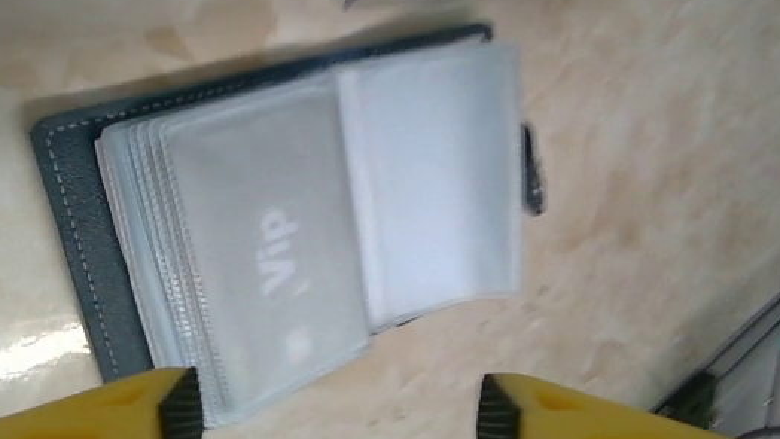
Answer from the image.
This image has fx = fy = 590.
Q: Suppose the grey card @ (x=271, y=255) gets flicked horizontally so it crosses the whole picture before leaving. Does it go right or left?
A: right
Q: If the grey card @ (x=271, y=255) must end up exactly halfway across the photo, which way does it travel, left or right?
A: right
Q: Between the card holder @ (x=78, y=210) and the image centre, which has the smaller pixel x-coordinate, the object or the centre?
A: the object
